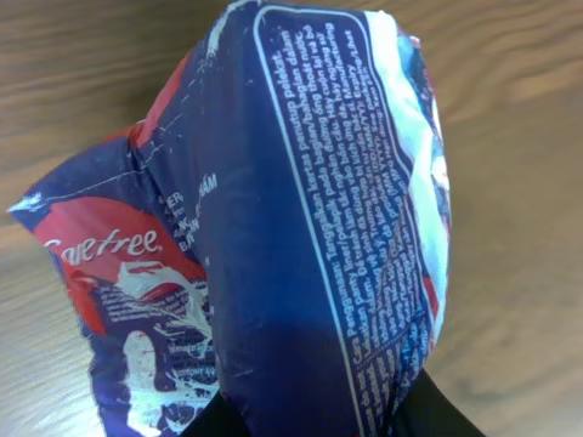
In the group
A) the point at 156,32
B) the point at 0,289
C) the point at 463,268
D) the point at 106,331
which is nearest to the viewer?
the point at 106,331

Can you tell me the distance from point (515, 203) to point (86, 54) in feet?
1.046

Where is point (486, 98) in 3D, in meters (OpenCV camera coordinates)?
(0.158, -0.097, 0.308)

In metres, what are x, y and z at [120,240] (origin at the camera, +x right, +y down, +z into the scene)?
(-0.054, 0.007, 0.130)

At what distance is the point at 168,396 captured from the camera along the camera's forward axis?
0.458 feet

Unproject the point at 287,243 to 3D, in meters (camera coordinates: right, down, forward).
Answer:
(-0.001, 0.004, 0.062)

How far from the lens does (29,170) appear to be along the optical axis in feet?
0.687

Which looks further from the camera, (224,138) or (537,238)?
(537,238)

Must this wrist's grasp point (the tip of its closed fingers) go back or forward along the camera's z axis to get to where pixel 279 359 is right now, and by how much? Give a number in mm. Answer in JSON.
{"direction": "back", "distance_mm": 35}

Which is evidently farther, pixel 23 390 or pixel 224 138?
pixel 23 390

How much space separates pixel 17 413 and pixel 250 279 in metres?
0.208

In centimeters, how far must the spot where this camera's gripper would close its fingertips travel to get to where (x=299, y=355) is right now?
3.8

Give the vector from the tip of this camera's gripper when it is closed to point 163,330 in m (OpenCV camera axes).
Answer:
(-0.049, 0.003, 0.041)

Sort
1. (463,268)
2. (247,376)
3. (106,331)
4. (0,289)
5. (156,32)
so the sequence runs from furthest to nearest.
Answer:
1. (463,268)
2. (156,32)
3. (0,289)
4. (106,331)
5. (247,376)

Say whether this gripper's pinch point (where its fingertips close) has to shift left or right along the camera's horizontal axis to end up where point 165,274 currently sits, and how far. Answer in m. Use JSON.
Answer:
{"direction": "left", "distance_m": 0.046}

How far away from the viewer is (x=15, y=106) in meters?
0.209

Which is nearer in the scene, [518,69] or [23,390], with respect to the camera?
[23,390]

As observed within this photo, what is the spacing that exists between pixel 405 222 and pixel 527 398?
326 mm

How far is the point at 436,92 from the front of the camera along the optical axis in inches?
11.50

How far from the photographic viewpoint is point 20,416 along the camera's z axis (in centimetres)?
20.2

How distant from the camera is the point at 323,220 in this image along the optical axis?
0.063 m

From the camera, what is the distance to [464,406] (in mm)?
285

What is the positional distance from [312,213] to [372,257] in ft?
0.040

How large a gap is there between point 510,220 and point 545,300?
0.077m

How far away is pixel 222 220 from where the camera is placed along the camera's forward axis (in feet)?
0.221

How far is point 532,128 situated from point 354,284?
338mm

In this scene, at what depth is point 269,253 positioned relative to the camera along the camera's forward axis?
62mm
